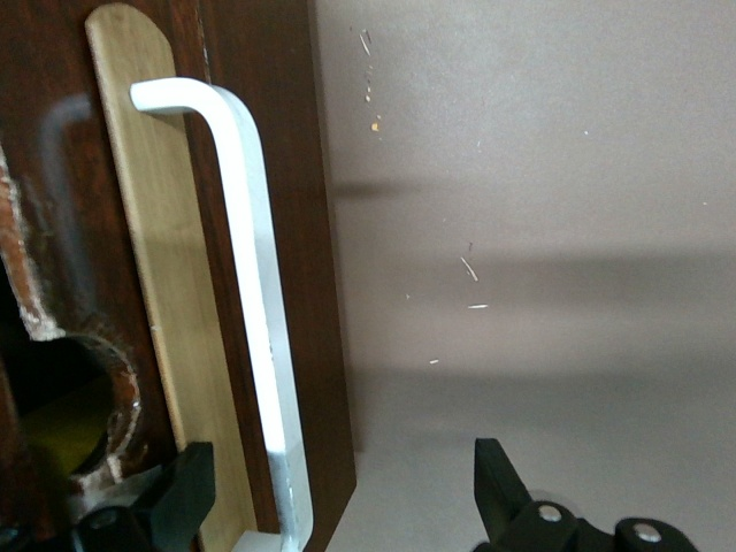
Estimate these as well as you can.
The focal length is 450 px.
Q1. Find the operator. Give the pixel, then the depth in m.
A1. I can't tell, because I don't see any operator.

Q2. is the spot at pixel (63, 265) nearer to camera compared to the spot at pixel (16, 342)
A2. yes

